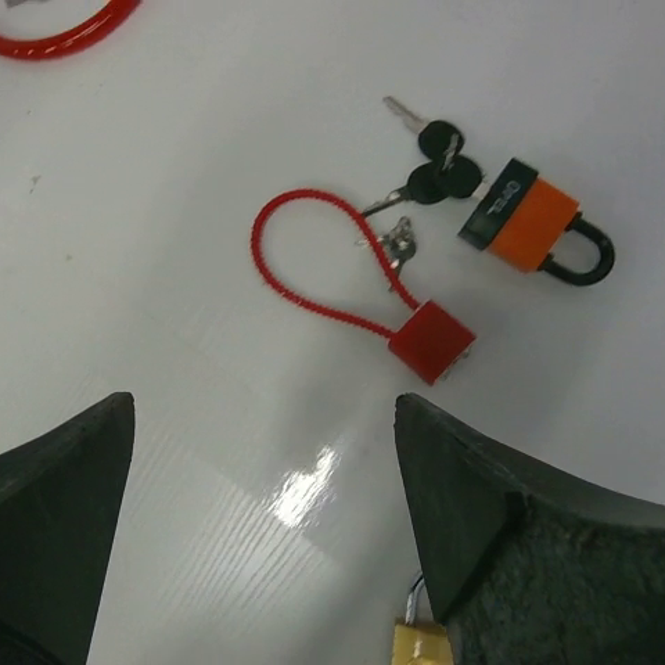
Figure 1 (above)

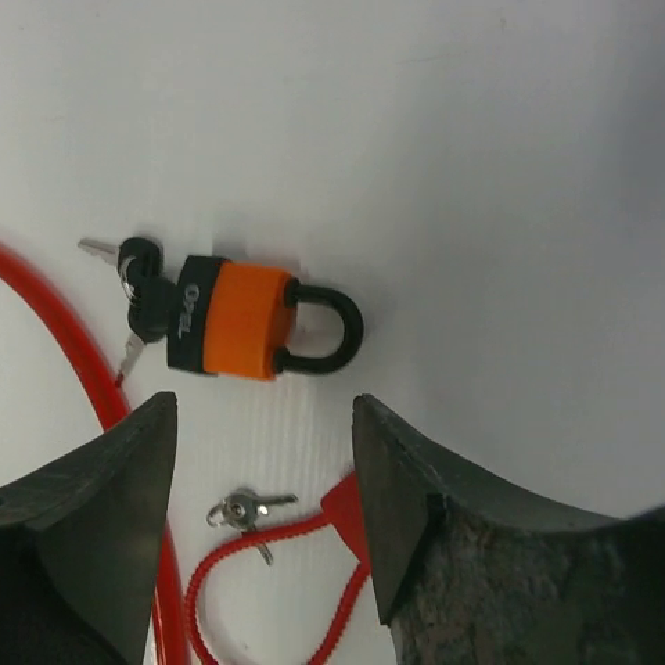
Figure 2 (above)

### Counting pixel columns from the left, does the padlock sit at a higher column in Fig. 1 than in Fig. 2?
yes

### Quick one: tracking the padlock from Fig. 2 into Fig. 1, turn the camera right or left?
right

